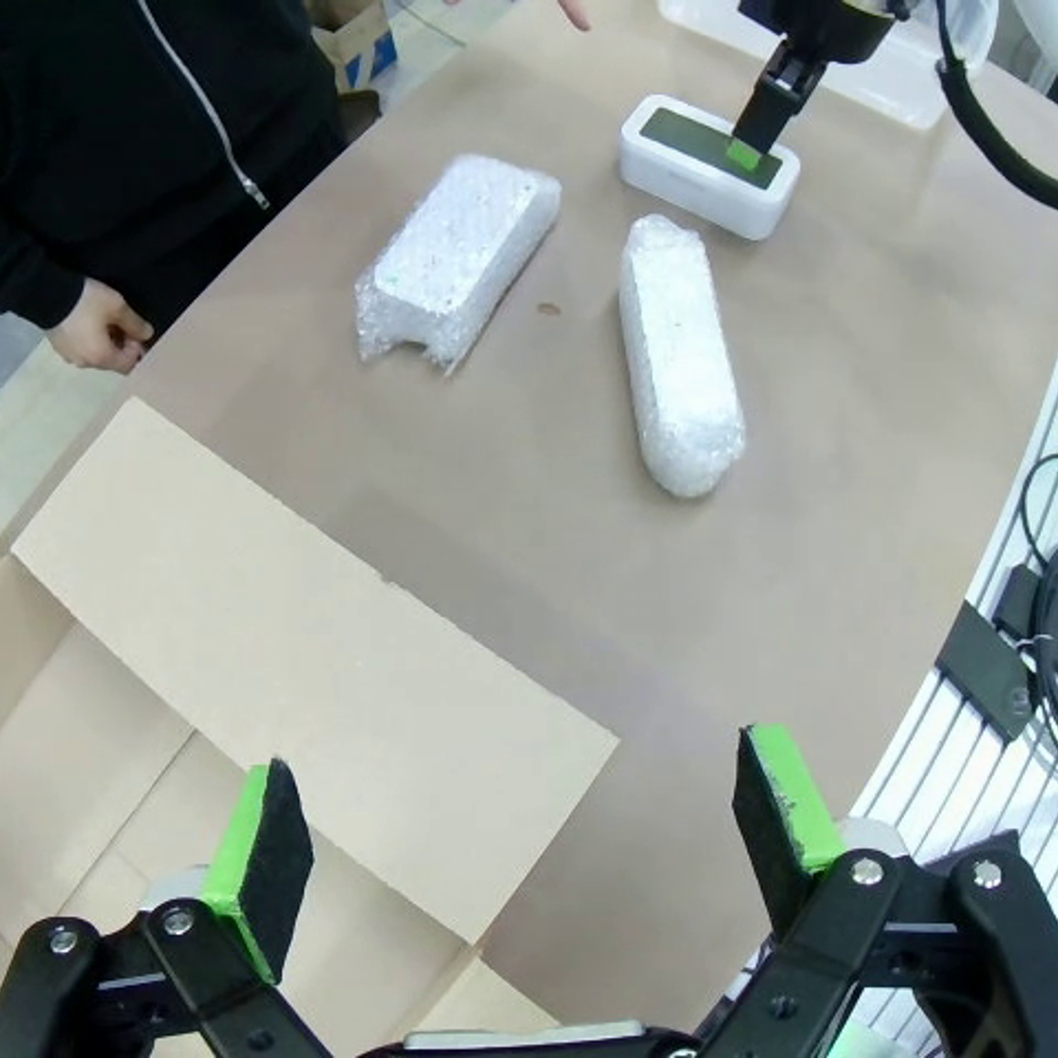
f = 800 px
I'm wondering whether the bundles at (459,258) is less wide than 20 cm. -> Yes
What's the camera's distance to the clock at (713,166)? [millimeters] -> Roughly 533 mm
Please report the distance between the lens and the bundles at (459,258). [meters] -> Roughly 0.517 m
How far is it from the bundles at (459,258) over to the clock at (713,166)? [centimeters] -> Roughly 20.9 cm
